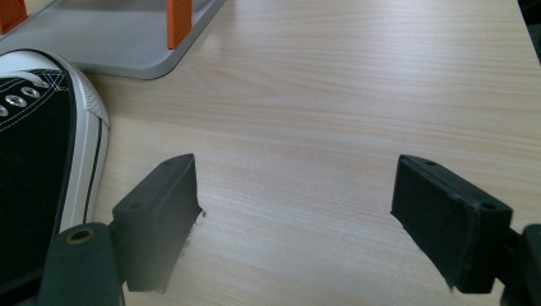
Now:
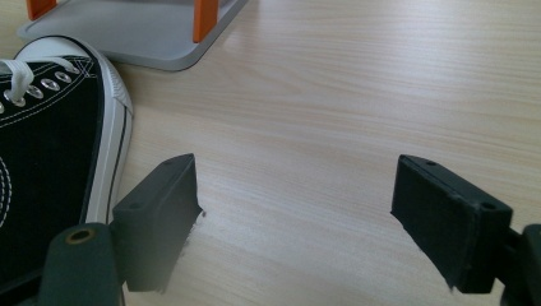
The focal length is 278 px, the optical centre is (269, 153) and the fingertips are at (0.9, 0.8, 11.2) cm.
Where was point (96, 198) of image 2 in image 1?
[70, 213]
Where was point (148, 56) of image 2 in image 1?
[122, 65]
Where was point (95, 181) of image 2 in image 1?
[68, 196]
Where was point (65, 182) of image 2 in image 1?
[34, 201]
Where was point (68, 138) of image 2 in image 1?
[36, 155]
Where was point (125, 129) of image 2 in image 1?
[101, 141]
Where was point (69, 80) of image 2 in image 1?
[37, 95]
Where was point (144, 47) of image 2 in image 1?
[117, 57]
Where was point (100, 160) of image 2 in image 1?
[73, 174]
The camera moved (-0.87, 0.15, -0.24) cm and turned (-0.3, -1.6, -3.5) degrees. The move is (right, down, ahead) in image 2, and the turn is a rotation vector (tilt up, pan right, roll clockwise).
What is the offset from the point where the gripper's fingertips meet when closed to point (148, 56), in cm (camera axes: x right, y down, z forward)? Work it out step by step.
In image 1: (122, 65)
Lens distortion: small
Corrected for the turn = (122, 65) rotated by (0.3, 1.6, 3.5) degrees = (137, 56)
Parallax in x = 137 - 148 = -11 px
Pixels from centre = 137 - 269 = -132 px
Depth = (focal length * move right - pixels from centre * move ahead) / parallax = (278 * (-0.87) - (-132) * (-0.24)) / (-11) = (-241.86 - 31.68) / (-11) = -273.54 / (-11) = 24.9 cm
Right of the camera = (x - centre x) * depth / focal length = (148 - 269) * 24.9 / 278 = -10.8 cm
Down from the camera = (y - centre y) * depth / focal length = (56 - 153) * 24.9 / 278 = -8.7 cm
From the fingertips = (right, down, depth) - fingertips = (-10.8, -8.7, 24.9) - (0.9, 0.8, 11.2) = (-11.7, -9.5, 13.7) cm
Between the fingers? no
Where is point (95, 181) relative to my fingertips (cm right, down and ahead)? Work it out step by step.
In image 1: (68, 196)
Lens distortion: small
Corrected for the turn = (68, 196) rotated by (0.3, 1.6, 3.5) degrees = (78, 182)
Parallax in x = 78 - 95 = -17 px
Pixels from centre = 78 - 269 = -191 px
Depth = (focal length * move right - pixels from centre * move ahead) / parallax = (278 * (-0.87) - (-191) * (-0.24)) / (-17) = (-241.86 - 45.84) / (-17) = -287.7 / (-17) = 16.9 cm
Right of the camera = (x - centre x) * depth / focal length = (95 - 269) * 16.9 / 278 = -10.6 cm
Down from the camera = (y - centre y) * depth / focal length = (181 - 153) * 16.9 / 278 = 1.7 cm
From the fingertips = (right, down, depth) - fingertips = (-10.6, 1.7, 16.9) - (0.9, 0.8, 11.2) = (-11.5, 0.9, 5.7) cm
Between the fingers? no
